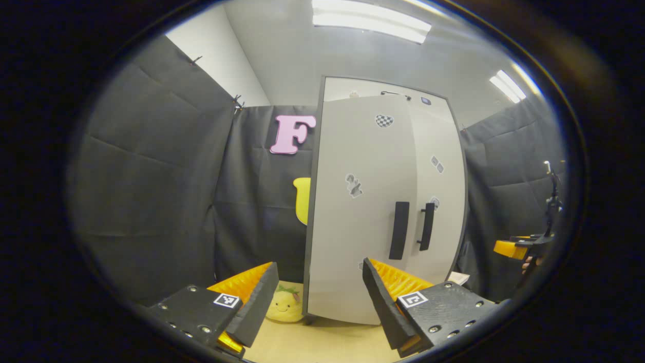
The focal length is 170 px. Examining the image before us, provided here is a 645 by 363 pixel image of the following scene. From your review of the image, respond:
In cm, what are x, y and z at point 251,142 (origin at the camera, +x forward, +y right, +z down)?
(106.0, -50.1, -31.6)

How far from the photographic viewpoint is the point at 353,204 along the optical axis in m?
0.440

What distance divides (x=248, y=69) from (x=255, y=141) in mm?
1822

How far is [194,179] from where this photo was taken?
748mm

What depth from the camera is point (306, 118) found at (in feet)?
3.661

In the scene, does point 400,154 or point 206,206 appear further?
point 206,206

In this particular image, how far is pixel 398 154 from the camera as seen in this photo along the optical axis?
0.436m

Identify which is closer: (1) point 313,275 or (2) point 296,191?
(1) point 313,275

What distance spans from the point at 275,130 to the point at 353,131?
799 mm

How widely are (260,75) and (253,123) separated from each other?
1813 mm

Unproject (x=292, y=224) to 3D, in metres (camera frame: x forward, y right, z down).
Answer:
(0.990, -0.186, 0.309)

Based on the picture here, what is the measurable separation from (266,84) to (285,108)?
1841 mm

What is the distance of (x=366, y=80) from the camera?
544 millimetres

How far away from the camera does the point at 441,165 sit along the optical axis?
1.541ft

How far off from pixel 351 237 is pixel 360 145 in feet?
0.994

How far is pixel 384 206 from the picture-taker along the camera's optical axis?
424 millimetres

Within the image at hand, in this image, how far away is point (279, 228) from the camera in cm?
97.7

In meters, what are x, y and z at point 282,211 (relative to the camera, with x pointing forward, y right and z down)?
(0.998, -0.251, 0.217)

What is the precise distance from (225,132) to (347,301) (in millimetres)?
1342

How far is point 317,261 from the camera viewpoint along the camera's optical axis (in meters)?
0.429

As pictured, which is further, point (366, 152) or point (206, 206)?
point (206, 206)
